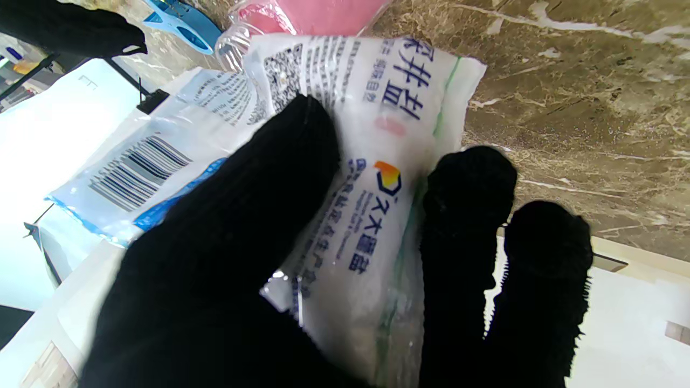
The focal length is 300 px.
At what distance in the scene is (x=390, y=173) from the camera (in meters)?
0.08

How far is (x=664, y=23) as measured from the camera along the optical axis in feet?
0.53

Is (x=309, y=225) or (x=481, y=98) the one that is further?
(x=481, y=98)

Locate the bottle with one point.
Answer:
[307,13]

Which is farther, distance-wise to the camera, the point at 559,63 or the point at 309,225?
the point at 559,63

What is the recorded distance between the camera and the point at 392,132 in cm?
8.0

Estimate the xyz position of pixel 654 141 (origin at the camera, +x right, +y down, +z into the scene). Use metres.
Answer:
(0.233, -0.044, 0.220)

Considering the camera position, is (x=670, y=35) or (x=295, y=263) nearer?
(x=295, y=263)

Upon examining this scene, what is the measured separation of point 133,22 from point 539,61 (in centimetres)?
60.3

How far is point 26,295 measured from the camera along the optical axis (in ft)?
7.93

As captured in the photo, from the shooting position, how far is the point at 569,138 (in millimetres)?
257

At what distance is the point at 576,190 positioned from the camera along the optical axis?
1.011 feet

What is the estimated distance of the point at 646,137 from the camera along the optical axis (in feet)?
0.72

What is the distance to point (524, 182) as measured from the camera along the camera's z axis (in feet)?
1.11

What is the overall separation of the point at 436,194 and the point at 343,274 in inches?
1.26

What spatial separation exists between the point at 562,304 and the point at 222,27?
44.3cm

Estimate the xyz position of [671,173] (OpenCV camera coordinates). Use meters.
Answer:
(0.264, -0.021, 0.235)

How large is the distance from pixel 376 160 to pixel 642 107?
0.24 m

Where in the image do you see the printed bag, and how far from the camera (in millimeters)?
(371, 177), 77 millimeters
